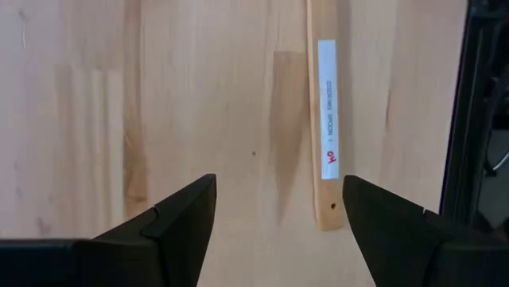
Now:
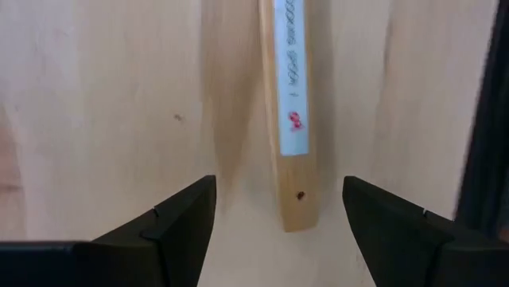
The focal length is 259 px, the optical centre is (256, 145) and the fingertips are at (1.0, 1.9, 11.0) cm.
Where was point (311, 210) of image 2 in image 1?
[340, 216]
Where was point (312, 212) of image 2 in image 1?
[341, 217]
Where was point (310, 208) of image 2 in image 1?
[339, 214]
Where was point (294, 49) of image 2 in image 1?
[331, 113]
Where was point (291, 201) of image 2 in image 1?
[327, 210]
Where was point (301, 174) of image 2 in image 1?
[334, 191]
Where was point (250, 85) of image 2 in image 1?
[301, 134]
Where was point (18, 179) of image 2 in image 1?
[145, 193]
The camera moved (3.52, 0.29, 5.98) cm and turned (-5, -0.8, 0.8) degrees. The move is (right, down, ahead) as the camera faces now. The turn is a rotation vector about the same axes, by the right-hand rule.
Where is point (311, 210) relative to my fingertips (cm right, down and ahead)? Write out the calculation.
Match in image 1: (340, 216)
Lens distortion: small
Corrected for the turn = (340, 216) rotated by (5, 0.8, -0.8) degrees = (343, 191)
Shift in x = 343 − 311 = 32 px
Pixels from centre = 343 − 256 = 87 px
Depth = (focal length × move right − pixels from centre × move ahead) / shift = (259 × 3.52 − 87 × 5.98) / 32 = (911.68 − 520.26) / 32 = 391.42 / 32 = 12.2 cm
Right of the camera = (x − centre x) × depth / focal length = (311 − 256) × 12.2 / 259 = 2.6 cm
Down from the camera = (y − centre y) × depth / focal length = (210 − 145) × 12.2 / 259 = 3.1 cm
From the fingertips = (right, down, depth) − fingertips = (2.6, 3.1, 12.2) − (1.0, 1.9, 11.0) = (1.6, 1.2, 1.2) cm
Between the fingers? maybe
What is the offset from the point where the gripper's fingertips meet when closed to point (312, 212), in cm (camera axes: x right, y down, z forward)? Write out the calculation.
Match in image 1: (341, 217)
Lens distortion: small
Corrected for the turn = (341, 217) rotated by (5, 0.8, -0.8) degrees = (344, 192)
Shift in x = 344 − 312 = 32 px
Pixels from centre = 344 − 256 = 88 px
Depth = (focal length × move right − pixels from centre × move ahead) / shift = (259 × 3.52 − 88 × 5.98) / 32 = (911.68 − 526.24) / 32 = 385.44 / 32 = 12.0 cm
Right of the camera = (x − centre x) × depth / focal length = (312 − 256) × 12.0 / 259 = 2.6 cm
Down from the camera = (y − centre y) × depth / focal length = (212 − 145) × 12.0 / 259 = 3.1 cm
From the fingertips = (right, down, depth) − fingertips = (2.6, 3.1, 12.0) − (1.0, 1.9, 11.0) = (1.6, 1.2, 1.0) cm
Between the fingers? maybe
